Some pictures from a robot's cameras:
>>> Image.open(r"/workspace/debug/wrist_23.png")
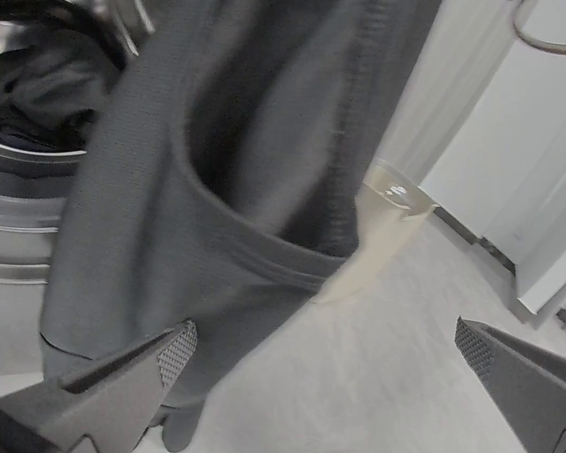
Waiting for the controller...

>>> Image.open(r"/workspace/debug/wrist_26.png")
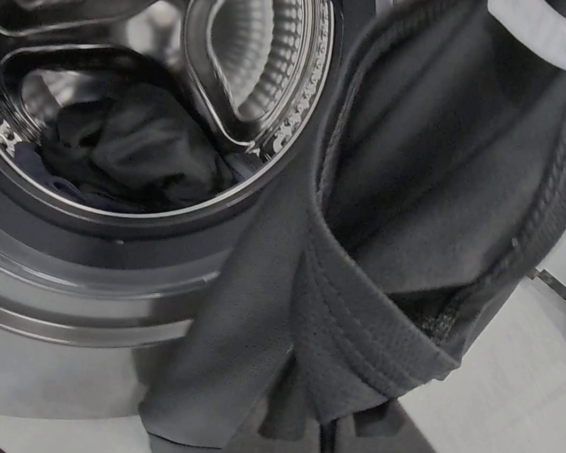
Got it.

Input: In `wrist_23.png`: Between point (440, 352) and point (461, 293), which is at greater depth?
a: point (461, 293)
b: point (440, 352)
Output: a
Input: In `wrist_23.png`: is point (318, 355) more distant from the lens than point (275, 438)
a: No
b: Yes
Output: b
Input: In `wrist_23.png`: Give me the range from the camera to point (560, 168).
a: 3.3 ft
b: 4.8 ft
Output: b
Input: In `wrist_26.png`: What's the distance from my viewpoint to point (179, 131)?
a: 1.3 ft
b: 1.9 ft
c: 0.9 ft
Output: c
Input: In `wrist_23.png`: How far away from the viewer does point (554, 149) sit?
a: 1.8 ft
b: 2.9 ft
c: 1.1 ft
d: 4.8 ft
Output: d
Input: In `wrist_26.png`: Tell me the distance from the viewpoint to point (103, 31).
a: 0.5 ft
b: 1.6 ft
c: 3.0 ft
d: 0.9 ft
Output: d
